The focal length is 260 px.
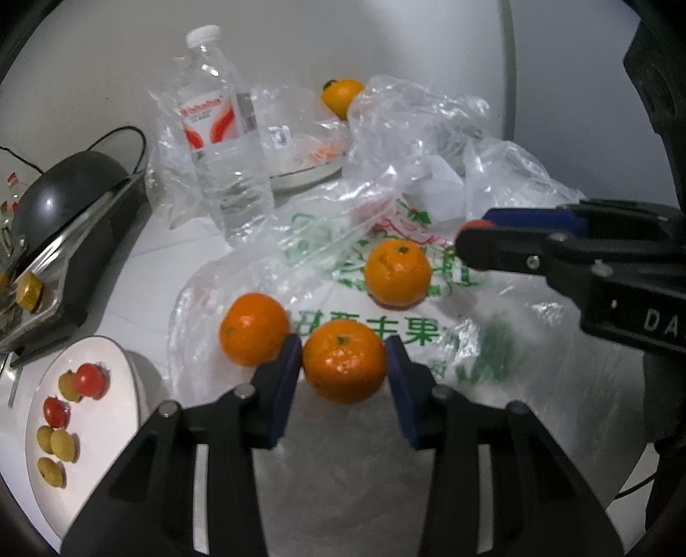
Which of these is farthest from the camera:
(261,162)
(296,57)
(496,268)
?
(296,57)

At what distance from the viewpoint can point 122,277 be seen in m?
0.25

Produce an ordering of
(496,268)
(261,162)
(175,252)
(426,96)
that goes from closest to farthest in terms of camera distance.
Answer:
(496,268) < (426,96) < (261,162) < (175,252)

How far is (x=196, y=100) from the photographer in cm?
15.6

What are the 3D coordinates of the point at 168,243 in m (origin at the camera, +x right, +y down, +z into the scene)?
(-0.227, -0.044, 0.292)

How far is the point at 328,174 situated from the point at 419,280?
0.24 meters

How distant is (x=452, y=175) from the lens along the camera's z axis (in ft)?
0.65

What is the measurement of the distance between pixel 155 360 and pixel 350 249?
183 millimetres

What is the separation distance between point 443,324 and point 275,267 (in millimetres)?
124

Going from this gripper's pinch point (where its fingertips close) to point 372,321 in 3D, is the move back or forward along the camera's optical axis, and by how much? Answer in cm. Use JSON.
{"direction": "forward", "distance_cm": 3.9}

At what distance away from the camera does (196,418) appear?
0.07 m

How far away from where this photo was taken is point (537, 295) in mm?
149

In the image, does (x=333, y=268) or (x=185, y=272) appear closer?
(x=333, y=268)

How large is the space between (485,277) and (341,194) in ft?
0.42

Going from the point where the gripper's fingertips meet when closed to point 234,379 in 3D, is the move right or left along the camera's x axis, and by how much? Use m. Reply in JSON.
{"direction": "left", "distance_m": 0.060}

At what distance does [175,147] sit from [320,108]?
0.20 meters

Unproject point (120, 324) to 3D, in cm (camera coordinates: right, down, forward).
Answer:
(-21.8, 4.7, 19.0)

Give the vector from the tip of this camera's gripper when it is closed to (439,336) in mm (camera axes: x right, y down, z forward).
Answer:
(62, 2, 23)

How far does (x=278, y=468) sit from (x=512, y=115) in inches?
38.40

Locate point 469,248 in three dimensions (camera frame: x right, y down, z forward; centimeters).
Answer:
(5.6, -1.2, 10.3)

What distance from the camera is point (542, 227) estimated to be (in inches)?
3.95

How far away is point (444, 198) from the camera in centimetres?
19.1

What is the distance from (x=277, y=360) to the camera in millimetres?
97

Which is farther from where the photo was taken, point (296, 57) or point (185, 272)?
point (296, 57)

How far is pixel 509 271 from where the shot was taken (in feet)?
0.29

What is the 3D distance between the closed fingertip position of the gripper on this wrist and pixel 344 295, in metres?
0.06
